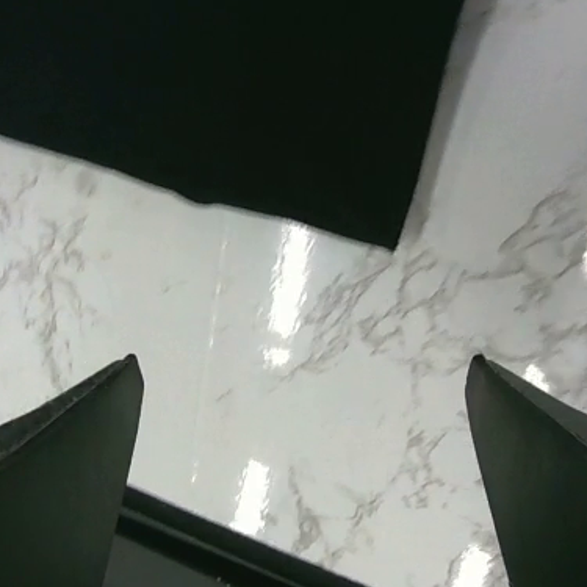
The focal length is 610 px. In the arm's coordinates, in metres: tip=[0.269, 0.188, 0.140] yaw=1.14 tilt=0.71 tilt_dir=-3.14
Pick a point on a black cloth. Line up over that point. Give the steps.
Black cloth: at (244, 60)
Where the gripper would land: (405, 271)
Error right in the picture: about -0.068 m
Error up in the picture: about 0.090 m
Picture right, in the arm's axes = (cos(yaw), sin(yaw)) = (cos(1.14), sin(1.14)) = (0.418, 0.909)
Picture up, in the arm's axes = (-sin(yaw), cos(yaw)) = (-0.909, 0.418)
Move = error right * picture right + error up * picture up = -0.068 * (0.418, 0.909) + 0.090 * (-0.909, 0.418) = (-0.110, -0.024) m
Goal = tip + move = (0.269, 0.188) + (-0.110, -0.024) = (0.159, 0.164) m
Distance to move = sqrt((-0.110)^2 + (-0.024)^2) = 0.113 m
Lined up before moving (within 0.02 m)? 0.113 >= 0.02, so no
